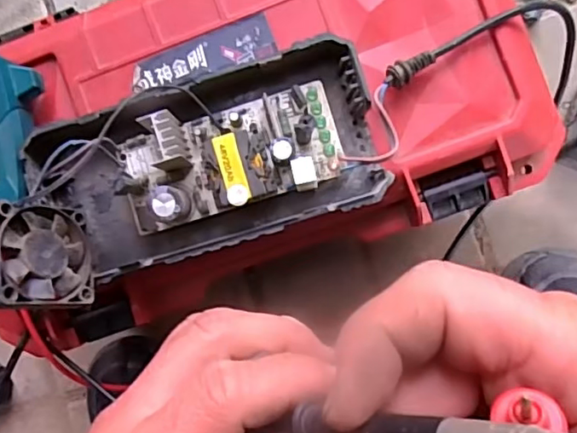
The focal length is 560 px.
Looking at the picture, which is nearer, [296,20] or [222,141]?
[222,141]

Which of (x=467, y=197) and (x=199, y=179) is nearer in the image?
(x=199, y=179)

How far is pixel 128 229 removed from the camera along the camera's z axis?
0.31m

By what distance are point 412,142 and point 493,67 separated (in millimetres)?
59

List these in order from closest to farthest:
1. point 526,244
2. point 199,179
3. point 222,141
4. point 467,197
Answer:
point 222,141
point 199,179
point 467,197
point 526,244

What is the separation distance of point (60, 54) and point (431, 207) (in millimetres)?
232

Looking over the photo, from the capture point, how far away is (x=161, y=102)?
0.29 metres

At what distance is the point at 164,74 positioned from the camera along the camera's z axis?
1.028ft

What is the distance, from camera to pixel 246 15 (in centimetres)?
31.3

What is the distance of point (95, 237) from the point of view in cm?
31.0

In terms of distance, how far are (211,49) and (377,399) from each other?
236 mm

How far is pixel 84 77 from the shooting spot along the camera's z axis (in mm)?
314

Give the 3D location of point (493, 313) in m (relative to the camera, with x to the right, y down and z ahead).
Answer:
(0.045, 0.021, 0.131)

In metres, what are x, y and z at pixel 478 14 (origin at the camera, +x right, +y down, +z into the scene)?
(0.103, -0.110, 0.317)

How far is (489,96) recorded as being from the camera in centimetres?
31.6

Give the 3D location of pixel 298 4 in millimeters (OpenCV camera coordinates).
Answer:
(5, -118, 313)

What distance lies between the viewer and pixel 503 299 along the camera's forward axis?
13.2 cm

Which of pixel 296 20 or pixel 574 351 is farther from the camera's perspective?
pixel 296 20

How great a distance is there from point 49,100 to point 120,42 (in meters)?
0.05

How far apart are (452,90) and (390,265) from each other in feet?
0.69

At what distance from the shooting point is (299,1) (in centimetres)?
31.3

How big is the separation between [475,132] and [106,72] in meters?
0.21

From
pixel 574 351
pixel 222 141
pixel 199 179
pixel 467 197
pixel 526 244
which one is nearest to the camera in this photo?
pixel 574 351
